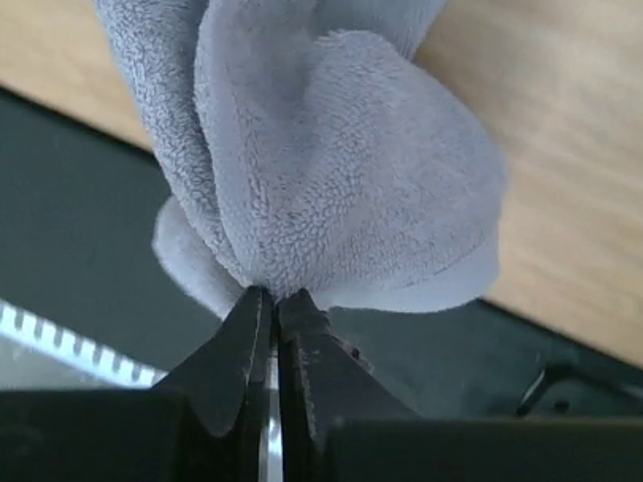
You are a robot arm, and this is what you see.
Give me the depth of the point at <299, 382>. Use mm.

88mm

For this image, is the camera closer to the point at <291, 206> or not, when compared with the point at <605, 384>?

Yes

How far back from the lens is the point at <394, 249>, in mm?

160mm

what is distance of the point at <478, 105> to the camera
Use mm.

235mm

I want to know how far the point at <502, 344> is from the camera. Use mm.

279mm

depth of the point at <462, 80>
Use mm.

231mm

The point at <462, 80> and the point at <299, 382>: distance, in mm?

173mm

